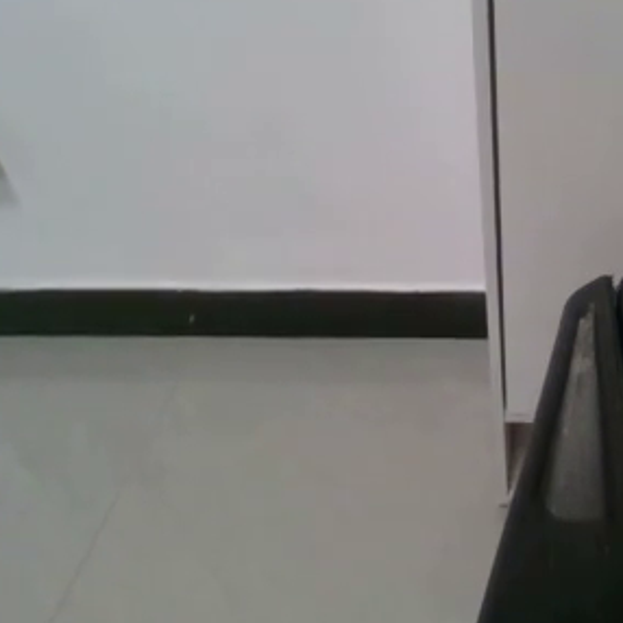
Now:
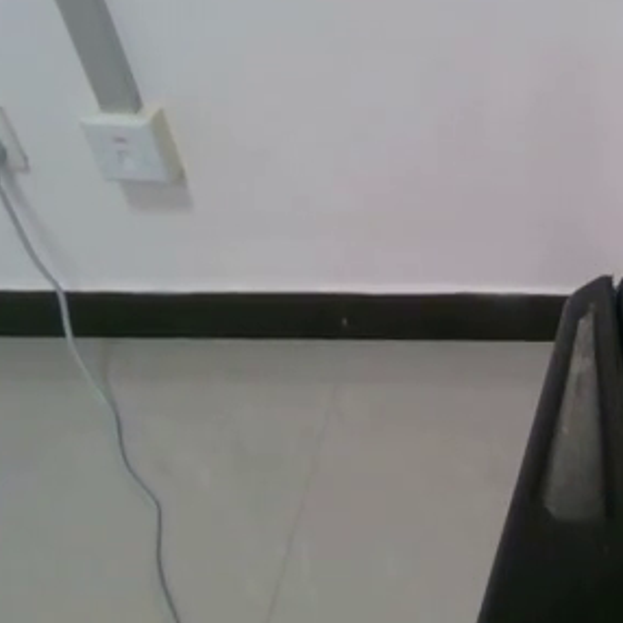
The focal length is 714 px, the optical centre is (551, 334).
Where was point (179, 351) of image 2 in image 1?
[19, 347]
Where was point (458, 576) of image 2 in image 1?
[250, 569]
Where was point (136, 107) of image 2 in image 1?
out of view
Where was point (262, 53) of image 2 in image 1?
[56, 50]
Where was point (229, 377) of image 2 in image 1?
[63, 373]
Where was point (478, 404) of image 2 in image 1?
[307, 399]
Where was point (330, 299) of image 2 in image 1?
[164, 295]
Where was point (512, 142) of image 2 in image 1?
[322, 138]
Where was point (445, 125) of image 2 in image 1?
[251, 121]
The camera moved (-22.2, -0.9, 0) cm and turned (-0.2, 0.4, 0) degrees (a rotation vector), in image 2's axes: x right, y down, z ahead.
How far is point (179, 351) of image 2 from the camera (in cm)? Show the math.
Same point in image 1: (19, 347)
Lens distortion: small
With the camera's turn undone = (19, 347) rotated by (0.2, -0.4, 0) degrees = (11, 345)
Shift in x = 11 - 179 = -168 px
Pixels from centre = 11 - 551 = -540 px
Depth = (focal length · move right - pixels from centre · move ahead) / shift = (714 · (-22.2) - (-540) · 0) / (-168) = (-15850.8 - 0) / (-168) = -15850.8 / (-168) = 94.3 cm
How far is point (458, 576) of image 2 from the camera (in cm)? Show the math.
Same point in image 1: (250, 569)
Lens distortion: small
With the camera's turn undone = (250, 569) rotated by (0.2, -0.4, 0) degrees = (244, 567)
Shift in x = 244 - 458 = -214 px
Pixels from centre = 244 - 551 = -307 px
Depth = (focal length · move right - pixels from centre · move ahead) / shift = (714 · (-22.2) - (-307) · 0) / (-214) = (-15850.8 - 0) / (-214) = -15850.8 / (-214) = 74.1 cm
